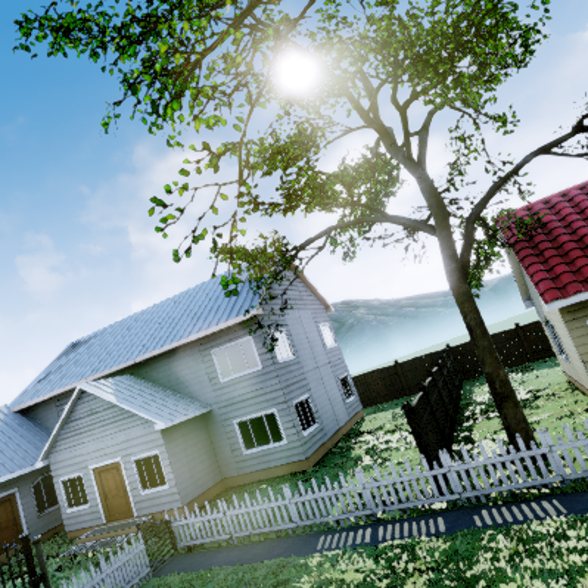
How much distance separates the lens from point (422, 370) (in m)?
29.3

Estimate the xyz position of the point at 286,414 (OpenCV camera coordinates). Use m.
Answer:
(-0.41, 4.69, 18.29)

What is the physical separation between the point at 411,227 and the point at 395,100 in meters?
3.61

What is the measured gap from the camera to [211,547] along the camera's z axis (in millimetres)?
12916

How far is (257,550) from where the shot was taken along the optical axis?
11698 mm

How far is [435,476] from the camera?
1109 centimetres

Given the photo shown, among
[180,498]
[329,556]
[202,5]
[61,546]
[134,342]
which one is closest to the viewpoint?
[329,556]

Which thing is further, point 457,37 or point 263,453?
point 263,453

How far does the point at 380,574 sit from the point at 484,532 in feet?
6.99

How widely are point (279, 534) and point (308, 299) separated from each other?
1488 centimetres

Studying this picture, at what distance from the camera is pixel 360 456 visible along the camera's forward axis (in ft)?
57.9

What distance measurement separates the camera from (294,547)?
441 inches

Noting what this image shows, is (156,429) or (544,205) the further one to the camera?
(544,205)

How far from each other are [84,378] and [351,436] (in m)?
12.6

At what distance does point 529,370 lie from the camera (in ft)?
81.2

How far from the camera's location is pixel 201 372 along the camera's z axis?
64.3 ft

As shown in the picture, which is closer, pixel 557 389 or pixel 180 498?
pixel 180 498

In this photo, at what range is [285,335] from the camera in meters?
20.9

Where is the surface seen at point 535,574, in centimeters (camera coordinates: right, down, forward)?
(354, 420, 755)

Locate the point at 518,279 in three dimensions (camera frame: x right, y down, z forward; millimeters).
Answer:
(8774, -562, 20214)

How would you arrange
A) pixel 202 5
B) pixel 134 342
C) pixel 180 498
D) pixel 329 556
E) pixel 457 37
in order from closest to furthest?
pixel 329 556 → pixel 457 37 → pixel 202 5 → pixel 180 498 → pixel 134 342

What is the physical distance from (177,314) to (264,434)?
24.7 ft

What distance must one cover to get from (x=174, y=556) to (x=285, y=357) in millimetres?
8906
